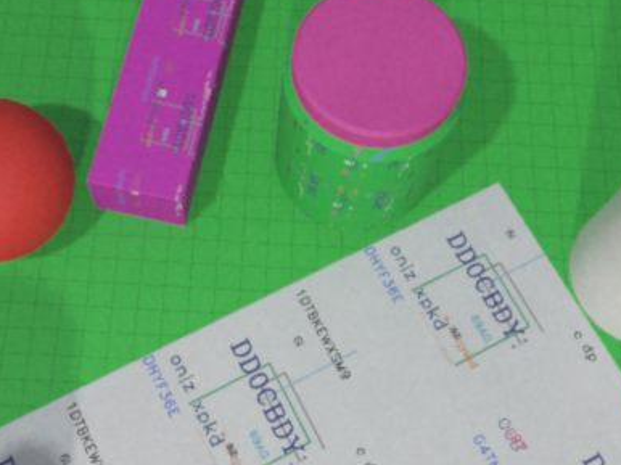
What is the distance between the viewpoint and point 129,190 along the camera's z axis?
1.578 feet

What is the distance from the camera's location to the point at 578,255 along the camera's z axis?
51.3cm

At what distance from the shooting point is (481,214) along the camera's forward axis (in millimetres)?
531

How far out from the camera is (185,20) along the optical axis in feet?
1.685

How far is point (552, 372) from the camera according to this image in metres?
0.506

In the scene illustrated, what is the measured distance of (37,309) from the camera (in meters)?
0.496

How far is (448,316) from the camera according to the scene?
51.2 centimetres
